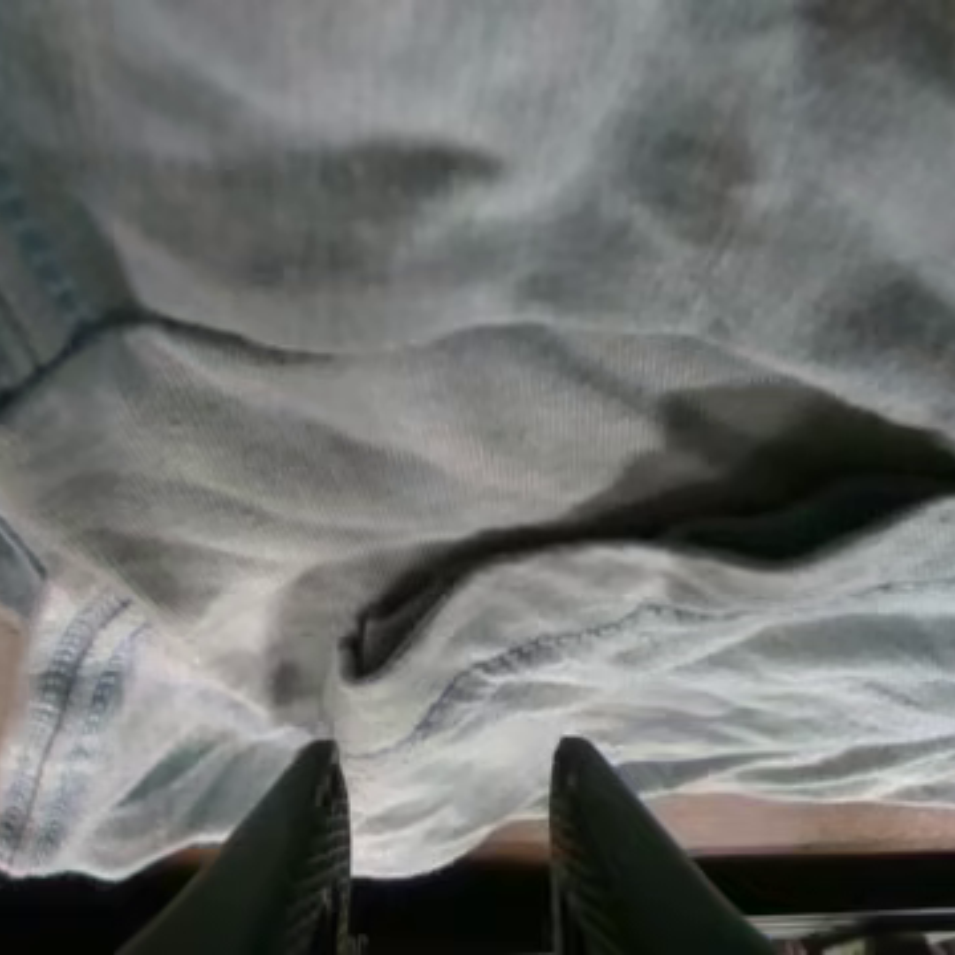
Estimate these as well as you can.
Q: Hey, is the cloth seen at x=632, y=375 within 40mm of your fingertips right now?
A: No
